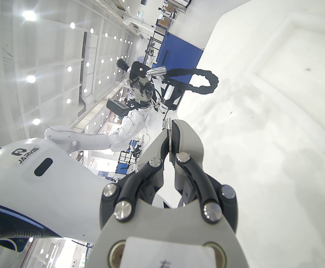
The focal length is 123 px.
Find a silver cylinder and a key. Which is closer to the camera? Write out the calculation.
Silver cylinder: pixel (157, 71), depth ≈ 32.1 cm
Key: pixel (169, 131), depth ≈ 11.9 cm
Comparison: 11.9 < 32.1
Closer: key
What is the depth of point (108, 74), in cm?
599.1
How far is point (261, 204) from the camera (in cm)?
21.5
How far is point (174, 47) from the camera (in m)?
1.031
